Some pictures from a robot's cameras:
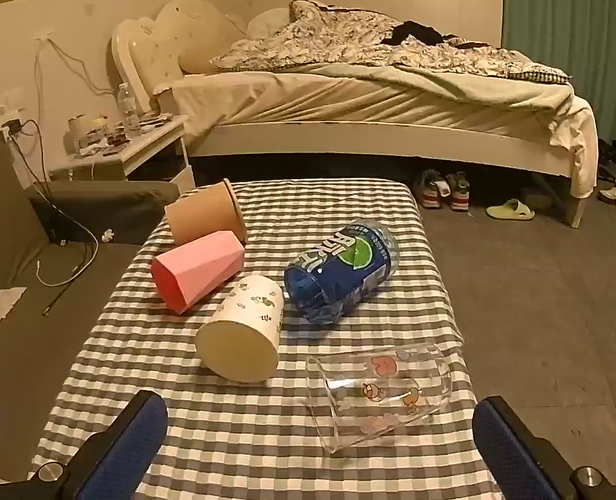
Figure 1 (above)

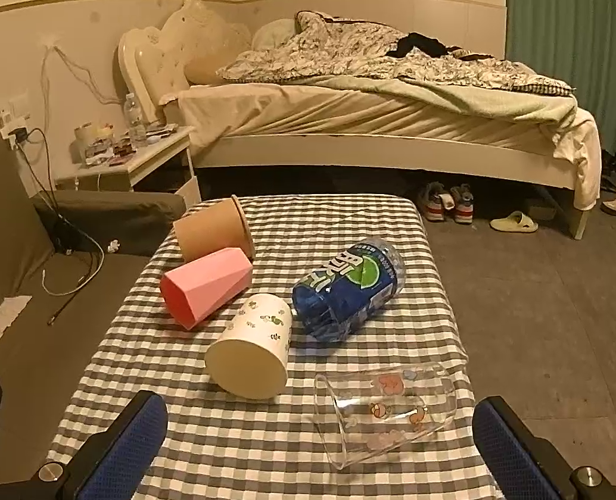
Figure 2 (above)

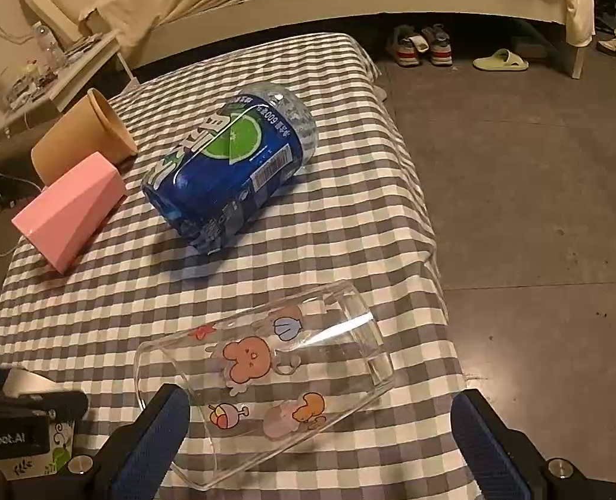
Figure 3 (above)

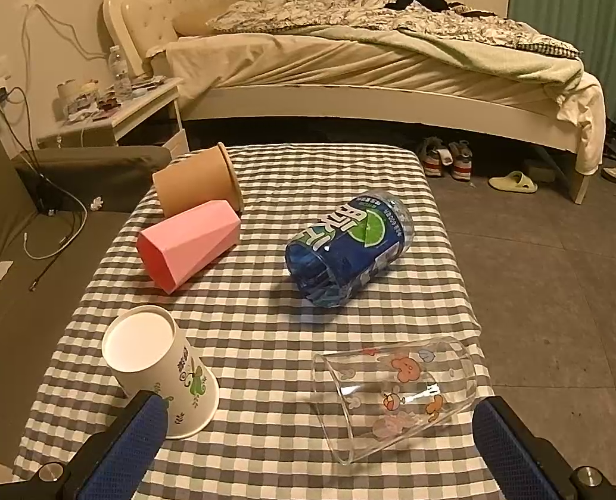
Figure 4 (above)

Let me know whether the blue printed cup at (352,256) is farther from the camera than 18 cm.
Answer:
yes
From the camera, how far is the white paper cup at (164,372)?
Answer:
~20.1 cm
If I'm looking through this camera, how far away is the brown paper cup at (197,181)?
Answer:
~37.9 cm
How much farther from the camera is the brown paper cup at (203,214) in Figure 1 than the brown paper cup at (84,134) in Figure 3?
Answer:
14.7 cm
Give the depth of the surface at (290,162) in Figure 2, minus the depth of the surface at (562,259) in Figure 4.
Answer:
43.0 cm
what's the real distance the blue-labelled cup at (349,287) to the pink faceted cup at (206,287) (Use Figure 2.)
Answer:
~14.8 cm
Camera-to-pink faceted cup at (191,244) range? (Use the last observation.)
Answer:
~32.7 cm
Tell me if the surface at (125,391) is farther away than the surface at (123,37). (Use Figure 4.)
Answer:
no
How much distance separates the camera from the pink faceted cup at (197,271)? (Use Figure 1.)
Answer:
~36.6 cm
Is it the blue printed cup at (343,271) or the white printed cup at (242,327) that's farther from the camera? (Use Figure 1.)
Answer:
the blue printed cup
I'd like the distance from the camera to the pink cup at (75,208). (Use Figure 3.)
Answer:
~25.3 cm
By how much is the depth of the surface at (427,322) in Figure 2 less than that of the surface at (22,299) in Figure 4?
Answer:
25.9 cm
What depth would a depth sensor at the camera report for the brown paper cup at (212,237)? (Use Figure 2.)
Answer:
~43.3 cm
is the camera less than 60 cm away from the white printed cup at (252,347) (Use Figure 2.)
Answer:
yes
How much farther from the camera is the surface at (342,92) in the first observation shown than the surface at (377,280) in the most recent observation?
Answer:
101.8 cm
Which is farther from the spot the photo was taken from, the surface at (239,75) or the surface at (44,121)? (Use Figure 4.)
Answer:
the surface at (239,75)
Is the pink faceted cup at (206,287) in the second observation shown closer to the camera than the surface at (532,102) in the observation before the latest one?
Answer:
yes
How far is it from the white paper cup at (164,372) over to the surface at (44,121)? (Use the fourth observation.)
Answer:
~133.9 cm
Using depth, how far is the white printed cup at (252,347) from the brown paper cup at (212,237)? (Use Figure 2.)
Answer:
~19.4 cm
